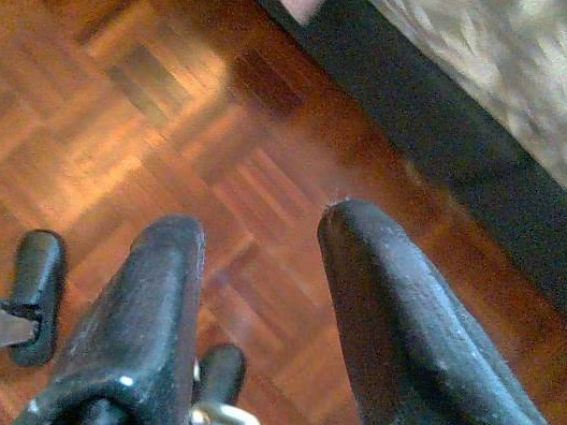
Compare the depth of point [15, 390] and point [459, 100]; which is closer to the camera? Point [459, 100].
Tell me the distance from the viewpoint to point [282, 172]. 70.7 centimetres.
Please determine whether point [405, 302] is closer to the camera than point [86, 203]. Yes or no? Yes.
Is point [16, 189] less than 30 centimetres from the camera? Yes or no? No.
how far away is point [11, 155] from the camera in this shot 65.2 centimetres.
Distance, point [282, 172] to point [15, 390]? 52.7 centimetres.
